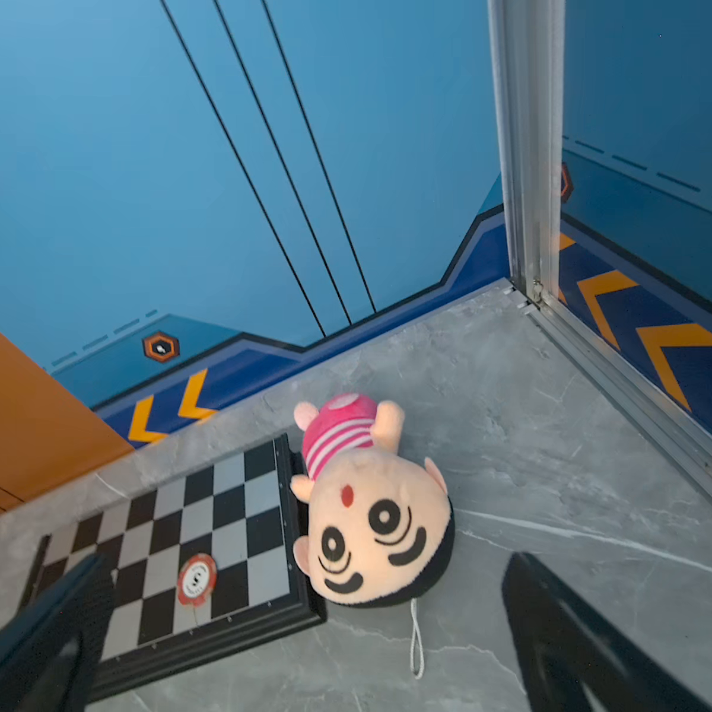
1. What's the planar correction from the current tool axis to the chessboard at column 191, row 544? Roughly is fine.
left 0.11 meters and down 0.24 meters
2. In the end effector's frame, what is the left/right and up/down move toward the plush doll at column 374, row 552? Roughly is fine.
right 0.05 meters and down 0.15 meters
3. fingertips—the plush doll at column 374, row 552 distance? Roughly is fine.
0.20 meters
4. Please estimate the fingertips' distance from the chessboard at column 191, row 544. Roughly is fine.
0.33 meters
